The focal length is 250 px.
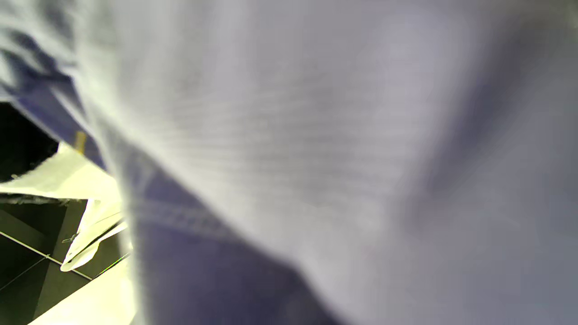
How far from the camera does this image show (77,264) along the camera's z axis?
4.378 ft

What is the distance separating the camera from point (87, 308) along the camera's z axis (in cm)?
83.7

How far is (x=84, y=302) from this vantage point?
85.7 cm

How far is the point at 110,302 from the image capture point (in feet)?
2.699

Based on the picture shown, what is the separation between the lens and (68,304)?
34.36 inches
